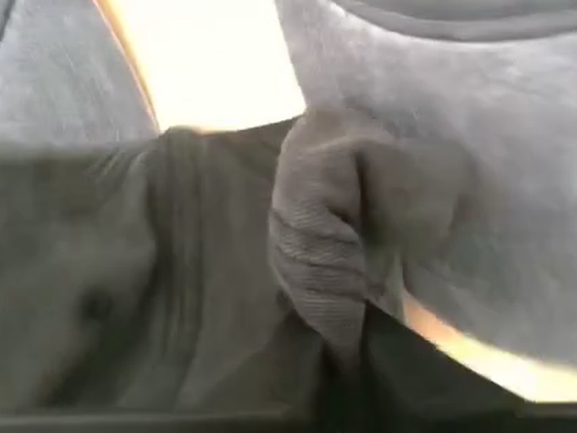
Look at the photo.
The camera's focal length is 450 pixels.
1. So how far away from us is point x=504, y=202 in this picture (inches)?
Roughly 4.4 inches.
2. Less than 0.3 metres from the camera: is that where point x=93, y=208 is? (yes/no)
Yes.
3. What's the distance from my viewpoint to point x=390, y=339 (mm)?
Roughly 77 millimetres.
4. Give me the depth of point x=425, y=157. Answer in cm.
Roughly 11.0 centimetres.
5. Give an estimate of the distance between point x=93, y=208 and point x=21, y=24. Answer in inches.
Roughly 3.4 inches.
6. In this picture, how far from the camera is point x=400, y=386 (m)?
Roughly 0.063 metres.
